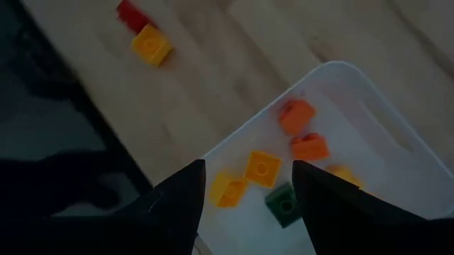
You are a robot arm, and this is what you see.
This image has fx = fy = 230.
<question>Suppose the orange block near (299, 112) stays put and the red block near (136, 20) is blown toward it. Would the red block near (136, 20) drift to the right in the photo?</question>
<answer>Yes.</answer>
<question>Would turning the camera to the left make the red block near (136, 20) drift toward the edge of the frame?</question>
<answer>No.</answer>
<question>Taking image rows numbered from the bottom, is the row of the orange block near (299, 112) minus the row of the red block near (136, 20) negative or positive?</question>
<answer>Negative.</answer>
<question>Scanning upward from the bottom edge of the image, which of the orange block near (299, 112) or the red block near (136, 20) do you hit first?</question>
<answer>The orange block.</answer>
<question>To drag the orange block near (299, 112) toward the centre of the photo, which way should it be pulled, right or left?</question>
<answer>Left.</answer>
